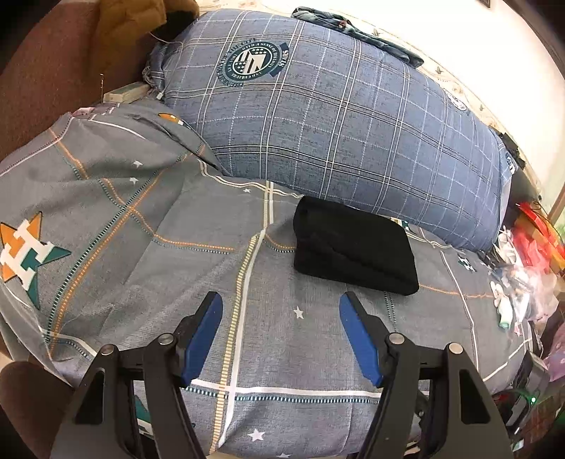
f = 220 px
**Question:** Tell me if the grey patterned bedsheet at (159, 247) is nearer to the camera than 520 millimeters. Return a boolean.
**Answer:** true

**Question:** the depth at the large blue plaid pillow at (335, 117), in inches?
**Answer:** That's 17.2 inches.

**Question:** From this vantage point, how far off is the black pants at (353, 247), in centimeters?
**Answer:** It's roughly 28.8 centimeters from the lens.

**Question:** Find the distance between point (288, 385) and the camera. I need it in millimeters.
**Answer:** Around 193 millimeters.

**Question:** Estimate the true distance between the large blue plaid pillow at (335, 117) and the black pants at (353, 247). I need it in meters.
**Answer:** It's about 0.330 meters.

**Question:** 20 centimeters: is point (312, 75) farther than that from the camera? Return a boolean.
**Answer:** true

